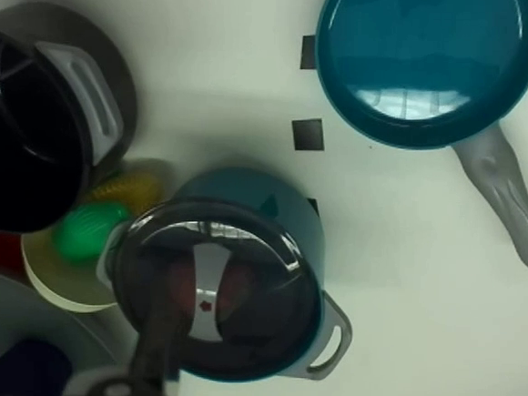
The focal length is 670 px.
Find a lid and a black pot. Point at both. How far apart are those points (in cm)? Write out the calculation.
Lid: pixel (212, 277), depth ≈ 34.9 cm
Black pot: pixel (10, 86), depth ≈ 41.3 cm
Difference across the image ≈ 17.0 cm
Depth difference = 41.3 − 34.9 = 6.4 cm
Straight-line distance = √(difference across the image² + depth difference²) = √(17.0² + 6.4²) = 18.2 cm
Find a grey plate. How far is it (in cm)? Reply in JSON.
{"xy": [15, 316], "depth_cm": 49.4}
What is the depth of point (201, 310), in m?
0.359
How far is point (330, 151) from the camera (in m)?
0.409
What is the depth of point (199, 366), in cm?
39.6
